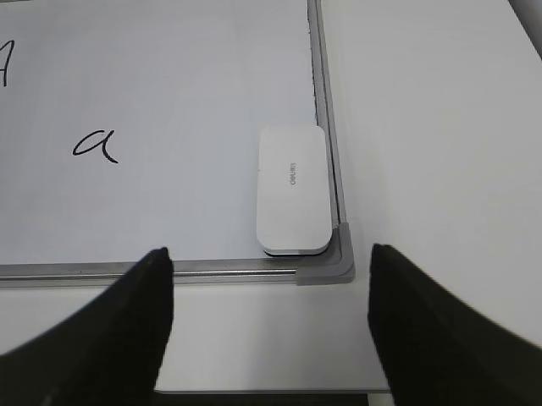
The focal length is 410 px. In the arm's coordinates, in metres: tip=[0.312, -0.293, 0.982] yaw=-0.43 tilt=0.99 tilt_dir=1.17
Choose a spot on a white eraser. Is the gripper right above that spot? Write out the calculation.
White eraser: at (292, 189)
Spot straight below the gripper: (277, 380)
Offset right in the picture ≈ 0.017 m
Offset up in the picture ≈ 0.144 m
Picture right, in the arm's axes = (cos(yaw), sin(yaw)) = (cos(-0.43), sin(-0.43)) = (0.909, -0.417)
Picture up, in the arm's axes = (-sin(yaw), cos(yaw)) = (0.417, 0.909)
Move = offset right × picture right + offset up × picture up = 0.017 × (0.909, -0.417) + 0.144 × (0.417, 0.909) = (0.076, 0.124) m
New position = tip + move = (0.312, -0.293) + (0.076, 0.124) = (0.388, -0.169) m
Distance to move = √(0.076² + 0.124²) = 0.145 m
Lined up (within 0.02 m)? 0.145 ≥ 0.02, so no
